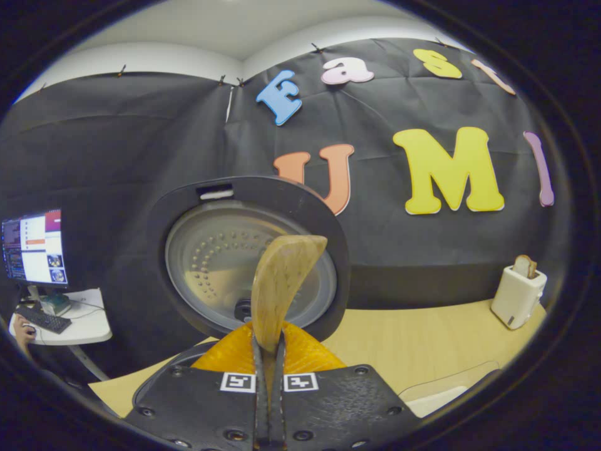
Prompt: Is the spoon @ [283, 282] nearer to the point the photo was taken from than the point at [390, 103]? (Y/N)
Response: Y

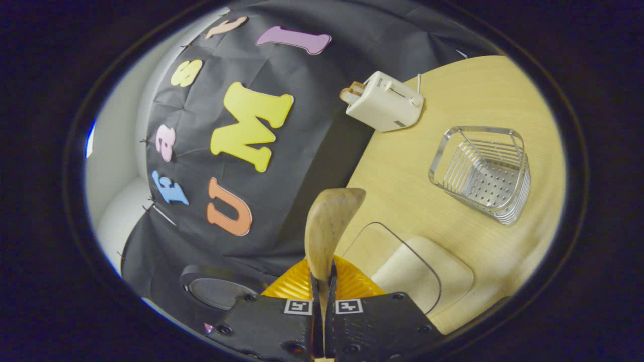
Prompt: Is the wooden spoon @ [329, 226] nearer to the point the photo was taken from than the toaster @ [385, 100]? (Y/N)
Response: Y

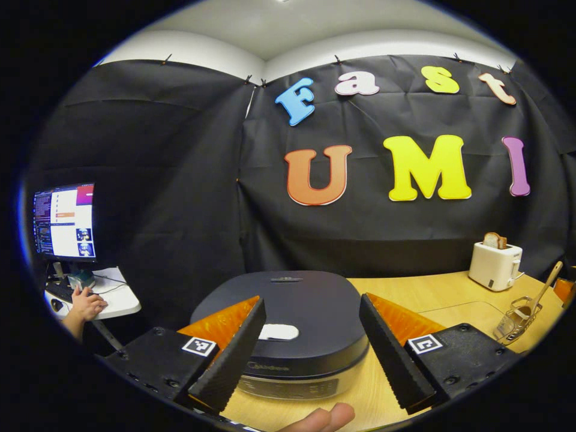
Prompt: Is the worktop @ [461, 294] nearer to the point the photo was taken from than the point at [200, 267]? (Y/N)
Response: Y

